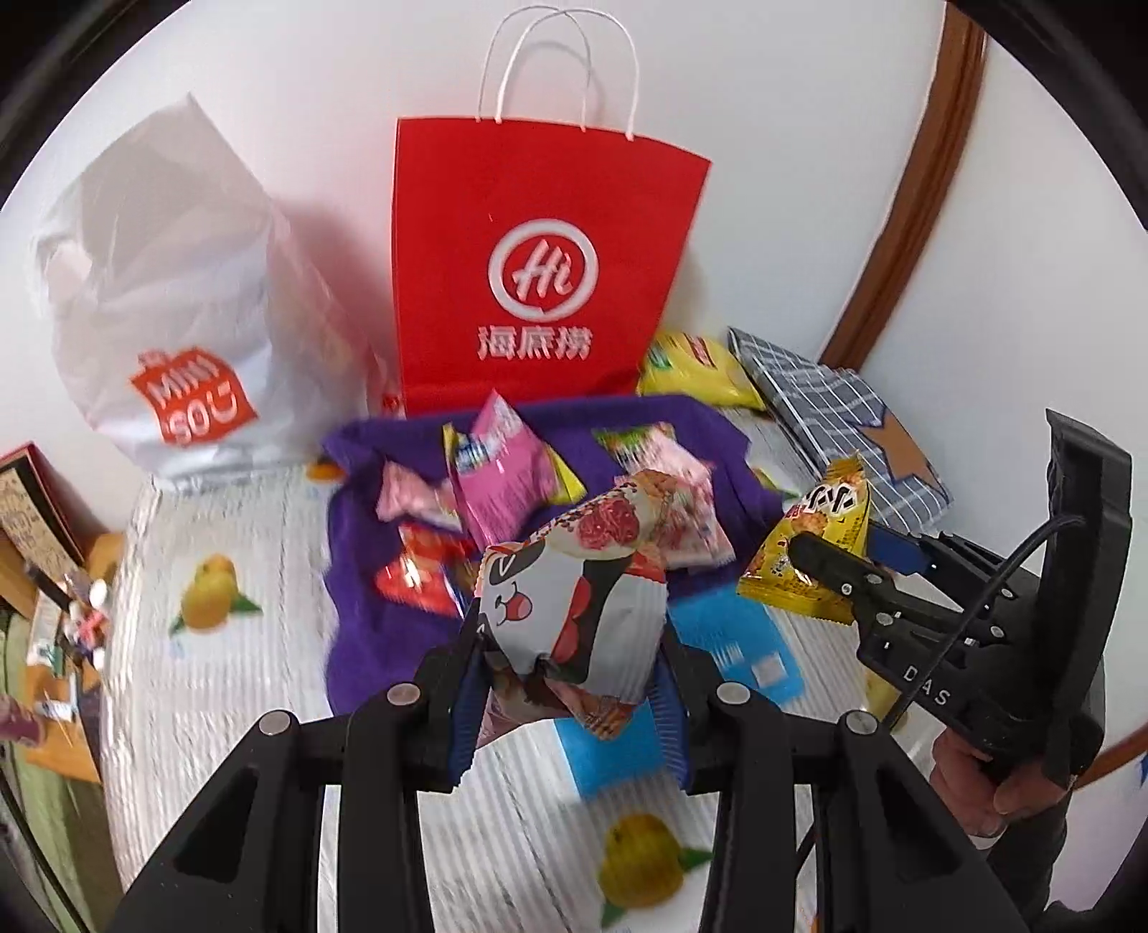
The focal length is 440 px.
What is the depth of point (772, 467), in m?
0.44
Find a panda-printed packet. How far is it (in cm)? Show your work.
Location: (572, 603)
Endpoints: (475, 589), (662, 627)
Apparent size = √((662 − 475)² + (627 − 589)²) = 191 px
Real size ≈ 4.5 cm
Distance = focal length × real size / apparent size = 440 × 4.5 / 191 = 10.4 cm
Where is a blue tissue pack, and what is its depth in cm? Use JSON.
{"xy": [723, 623], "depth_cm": 24.1}
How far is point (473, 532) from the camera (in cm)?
29.8
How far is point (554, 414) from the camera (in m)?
0.39
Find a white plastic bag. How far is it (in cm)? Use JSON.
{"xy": [201, 344], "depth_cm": 19.7}
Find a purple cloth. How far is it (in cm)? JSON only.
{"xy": [384, 639], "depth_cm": 22.9}
